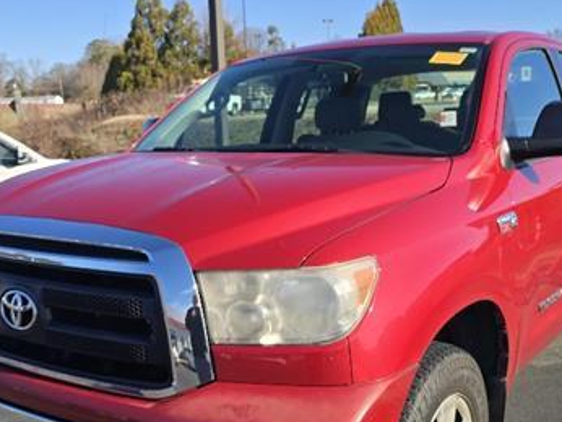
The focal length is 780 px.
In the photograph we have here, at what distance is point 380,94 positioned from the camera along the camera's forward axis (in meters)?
3.47

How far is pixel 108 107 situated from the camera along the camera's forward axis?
24963mm

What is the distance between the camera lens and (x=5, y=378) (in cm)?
232

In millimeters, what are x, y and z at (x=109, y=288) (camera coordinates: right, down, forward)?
(-478, 215, 2136)

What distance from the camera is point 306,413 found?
1.96 metres

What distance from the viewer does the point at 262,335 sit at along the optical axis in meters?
2.04

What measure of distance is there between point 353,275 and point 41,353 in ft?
3.24

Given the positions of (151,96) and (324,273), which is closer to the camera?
(324,273)

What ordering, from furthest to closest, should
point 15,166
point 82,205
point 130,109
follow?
1. point 130,109
2. point 15,166
3. point 82,205

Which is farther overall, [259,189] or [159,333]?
[259,189]

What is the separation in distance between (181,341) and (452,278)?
0.89 metres

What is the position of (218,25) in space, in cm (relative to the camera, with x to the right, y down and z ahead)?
(-65, -191, 818)

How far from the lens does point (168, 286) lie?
6.71ft

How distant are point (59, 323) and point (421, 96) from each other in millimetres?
1844

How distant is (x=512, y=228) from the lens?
2891 mm

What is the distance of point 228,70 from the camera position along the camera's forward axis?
4.33 metres

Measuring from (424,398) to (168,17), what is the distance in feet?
100

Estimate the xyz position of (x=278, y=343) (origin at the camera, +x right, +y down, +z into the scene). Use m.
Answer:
(-0.01, 0.35, 2.03)

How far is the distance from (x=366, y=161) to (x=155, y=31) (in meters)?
29.5

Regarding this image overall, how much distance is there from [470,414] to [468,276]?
50cm

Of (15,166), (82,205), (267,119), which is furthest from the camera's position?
(15,166)

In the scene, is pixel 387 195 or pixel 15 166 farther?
pixel 15 166

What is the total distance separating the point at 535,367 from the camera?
477 cm
